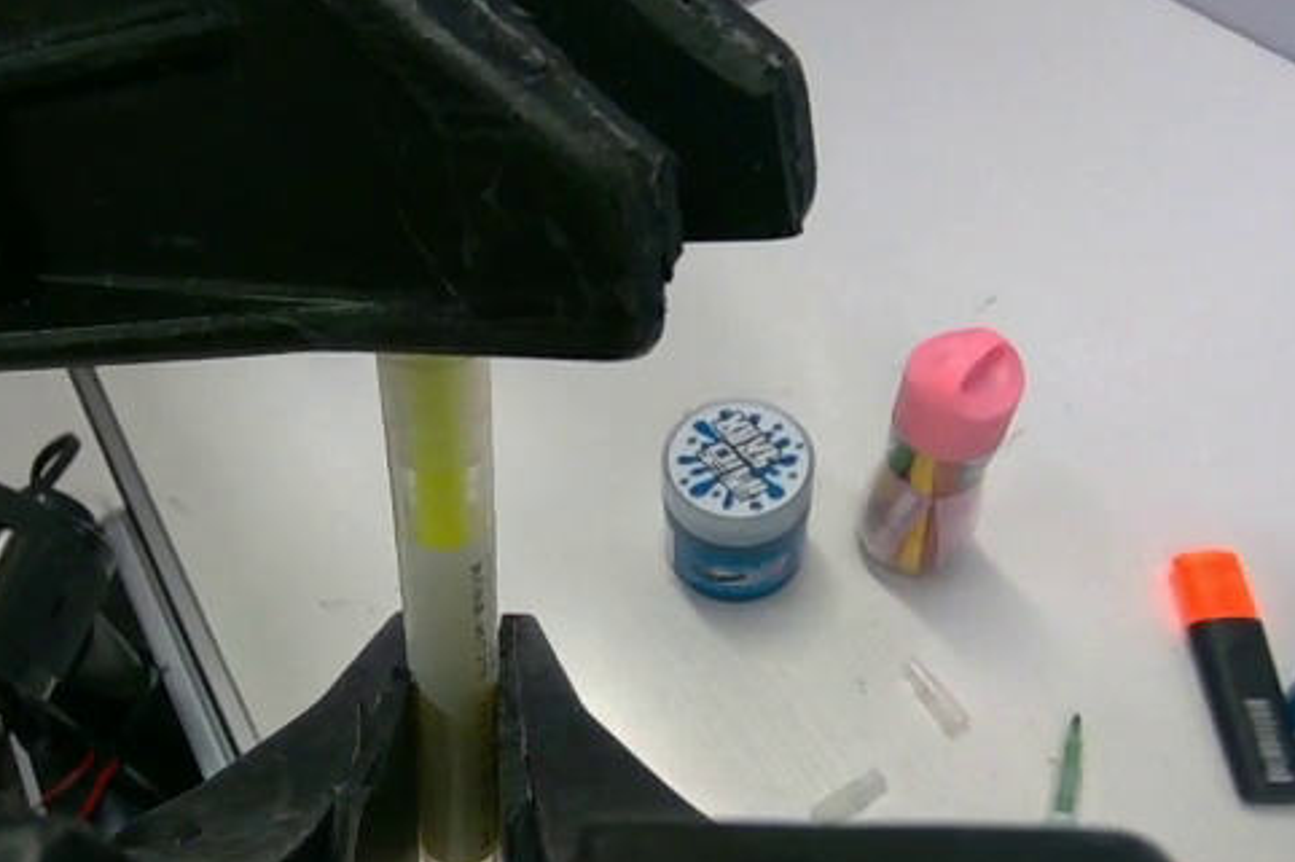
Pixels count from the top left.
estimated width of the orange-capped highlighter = 2.7 centimetres.
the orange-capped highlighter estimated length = 10.3 centimetres.
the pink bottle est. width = 3.6 centimetres.
